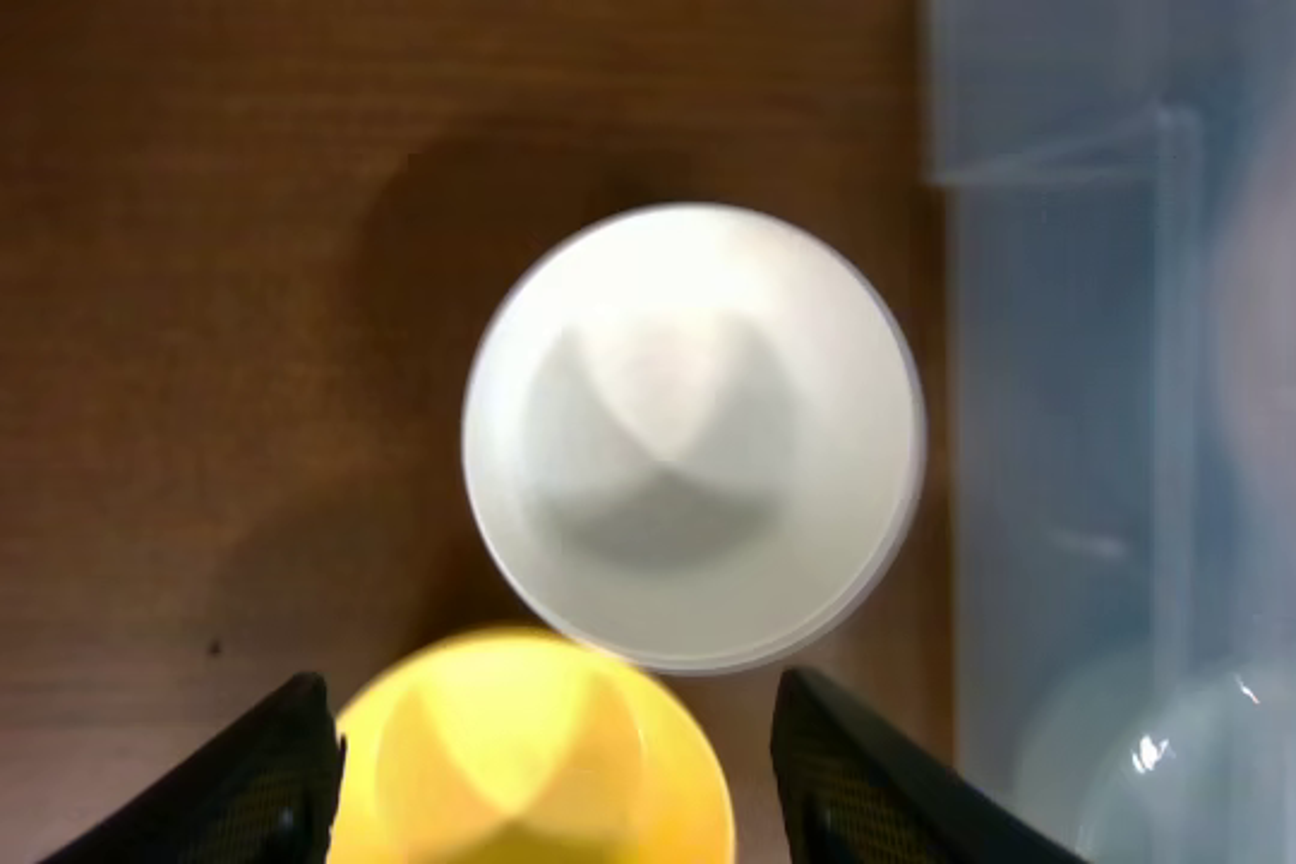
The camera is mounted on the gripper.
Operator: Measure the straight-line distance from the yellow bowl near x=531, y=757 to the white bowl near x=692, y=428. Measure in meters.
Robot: Around 0.117 m, point to point.
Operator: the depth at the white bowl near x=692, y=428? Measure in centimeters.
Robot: I'd estimate 24.5 cm.
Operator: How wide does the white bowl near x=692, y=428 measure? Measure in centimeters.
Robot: 12.1 cm, roughly.
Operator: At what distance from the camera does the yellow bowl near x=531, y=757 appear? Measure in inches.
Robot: Depth: 9.8 in.
